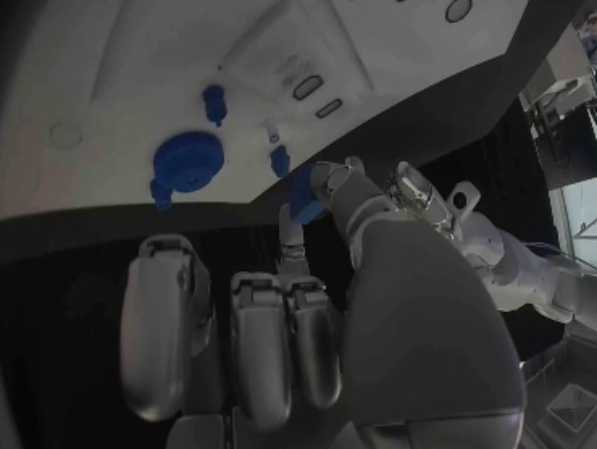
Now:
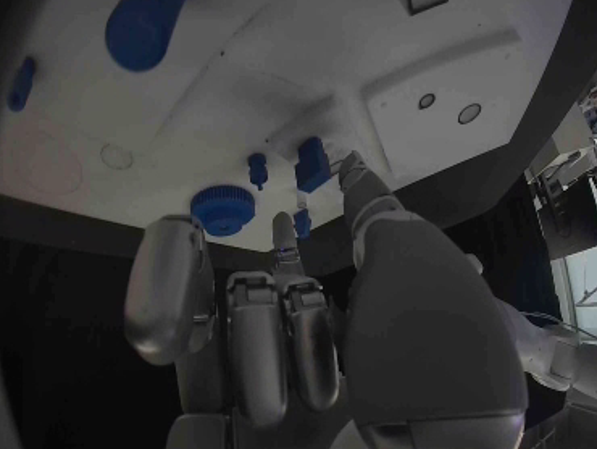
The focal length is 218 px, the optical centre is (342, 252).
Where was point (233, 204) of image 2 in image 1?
[197, 151]
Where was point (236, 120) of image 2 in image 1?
[179, 51]
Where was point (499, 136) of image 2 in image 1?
[494, 44]
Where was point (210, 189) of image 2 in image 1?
[170, 141]
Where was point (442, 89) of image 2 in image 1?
out of view
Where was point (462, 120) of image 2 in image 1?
[450, 17]
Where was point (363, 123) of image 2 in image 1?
[332, 28]
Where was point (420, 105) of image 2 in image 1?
out of view
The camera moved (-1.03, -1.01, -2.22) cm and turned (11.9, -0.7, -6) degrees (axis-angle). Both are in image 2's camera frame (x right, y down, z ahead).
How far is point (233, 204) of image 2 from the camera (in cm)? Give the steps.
In image 1: (197, 151)
Lens distortion: too large to triangulate
Depth ≈ 17.1 cm
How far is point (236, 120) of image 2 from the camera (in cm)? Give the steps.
In image 1: (179, 51)
Lens distortion: too large to triangulate
Depth ≈ 11.5 cm
